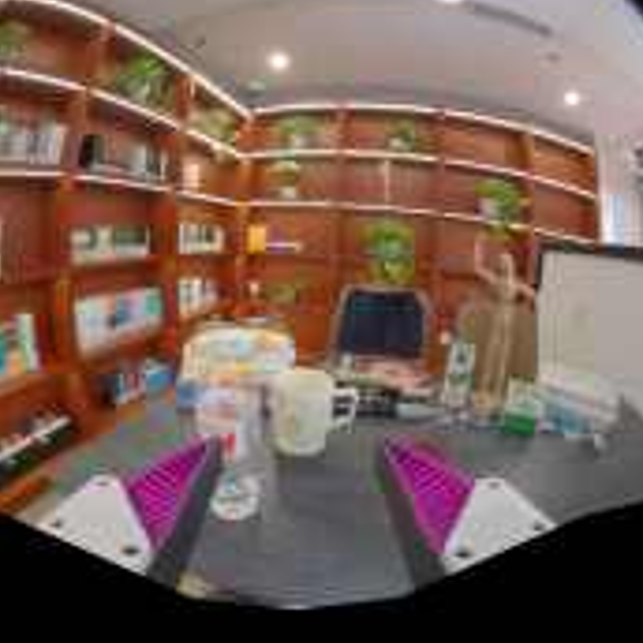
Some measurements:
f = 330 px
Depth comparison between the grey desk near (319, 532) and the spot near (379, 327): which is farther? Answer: the spot near (379, 327)
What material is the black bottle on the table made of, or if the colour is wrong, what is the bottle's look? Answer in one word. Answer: Transparent
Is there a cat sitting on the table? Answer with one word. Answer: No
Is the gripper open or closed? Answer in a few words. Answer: The gripper is open.
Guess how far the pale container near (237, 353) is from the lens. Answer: 11.6 in
